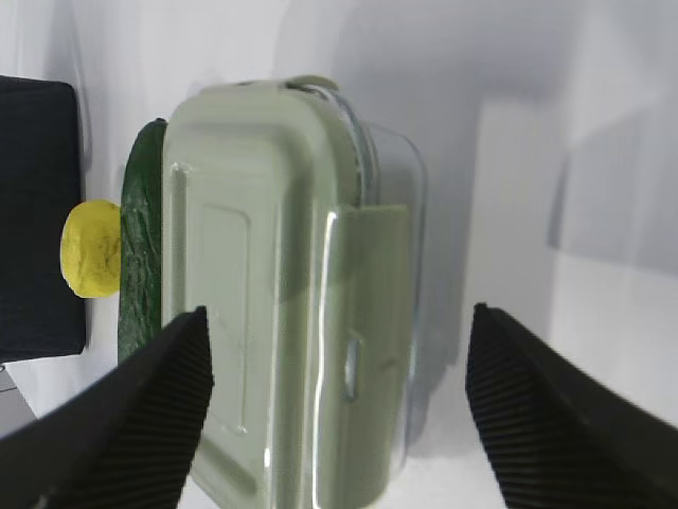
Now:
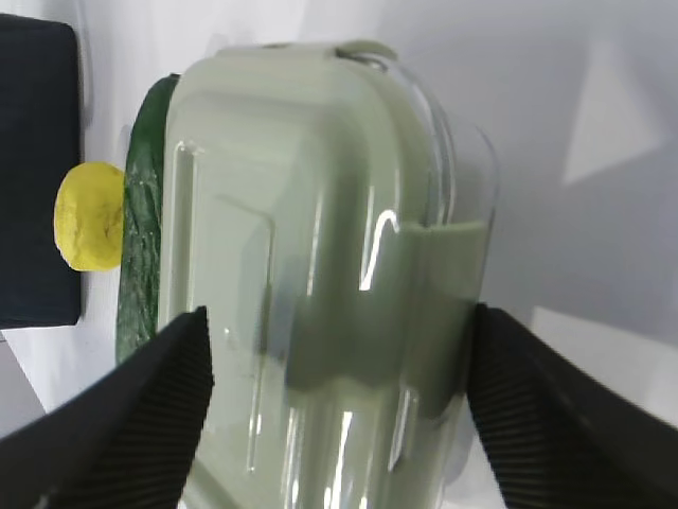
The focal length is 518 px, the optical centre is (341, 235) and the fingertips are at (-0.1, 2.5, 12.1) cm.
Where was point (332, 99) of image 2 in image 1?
[283, 120]
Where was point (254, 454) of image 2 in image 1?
[245, 413]
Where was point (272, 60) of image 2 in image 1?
[241, 95]
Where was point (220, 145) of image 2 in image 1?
[206, 163]
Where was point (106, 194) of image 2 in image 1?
[105, 227]
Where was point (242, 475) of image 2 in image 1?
[235, 434]
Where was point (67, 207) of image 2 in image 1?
[71, 240]
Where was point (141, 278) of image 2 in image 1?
[137, 292]
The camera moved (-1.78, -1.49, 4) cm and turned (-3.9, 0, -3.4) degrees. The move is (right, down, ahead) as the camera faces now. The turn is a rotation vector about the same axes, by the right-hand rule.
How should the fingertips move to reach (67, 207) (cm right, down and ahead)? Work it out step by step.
In image 1: (71, 240)
Lens distortion: small, but the shift is too small to rely on once the turn is undone
Estimated depth ≈ 30.2 cm
Right of the camera ≈ -15.8 cm
Down from the camera ≈ -1.6 cm
From the fingertips = (right, down, depth) - fingertips = (-15.8, -1.6, 30.2) - (-0.1, 2.5, 12.1) = (-15.7, -4.1, 18.1) cm
Would the fingertips close on that exact spot? no
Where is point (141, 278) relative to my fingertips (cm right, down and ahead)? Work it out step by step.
In image 1: (137, 292)
Lens distortion: small
Without the rotation = (137, 292) rotated by (3.9, 0, 3.4) degrees = (136, 244)
Disparity in y = 244 - 278 = -34 px
Pixels from centre = 244 - 235 = 9 px
Depth = (focal length * move down - pixels from centre * move ahead) / disparity = (518 * (-1.49) - 9 * 4) / (-34) = (-771.82 - 36) / (-34) = -807.82 / (-34) = 23.8 cm
Right of the camera = (x - centre x) * depth / focal length = (141 - 341) * 23.8 / 518 = -9.2 cm
Down from the camera = (y - centre y) * depth / focal length = (278 - 235) * 23.8 / 518 = 2.0 cm
From the fingertips = (right, down, depth) - fingertips = (-9.2, 2.0, 23.8) - (-0.1, 2.5, 12.1) = (-9.1, -0.5, 11.7) cm
Would the fingertips close on that exact spot? no
